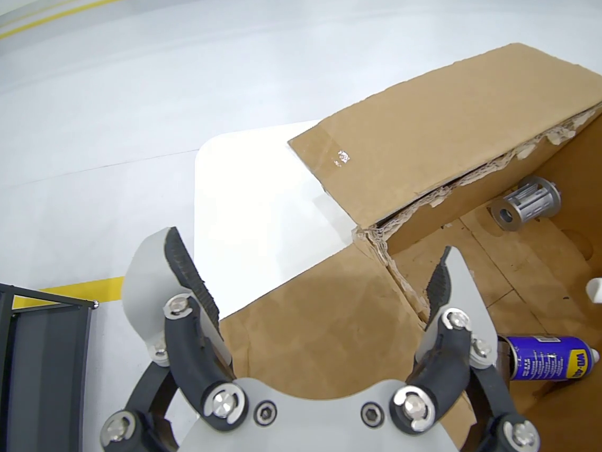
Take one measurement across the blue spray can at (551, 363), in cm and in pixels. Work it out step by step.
Actual size ≈ 4.2 cm
Endpoints: (551, 337), (551, 381)
Apparent size = 381 - 337 = 44 px
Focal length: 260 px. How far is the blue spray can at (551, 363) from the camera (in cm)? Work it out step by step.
Depth = focal length × actual size / apparent size = 260 × 4.2 / 44 = 24.8 cm
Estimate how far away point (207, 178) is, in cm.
36.5
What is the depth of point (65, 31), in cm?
167.4
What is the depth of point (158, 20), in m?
1.655
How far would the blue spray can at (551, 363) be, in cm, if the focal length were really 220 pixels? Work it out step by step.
Depth = focal length × actual size / apparent size = 220 × 4.2 / 44 = 21.0 cm
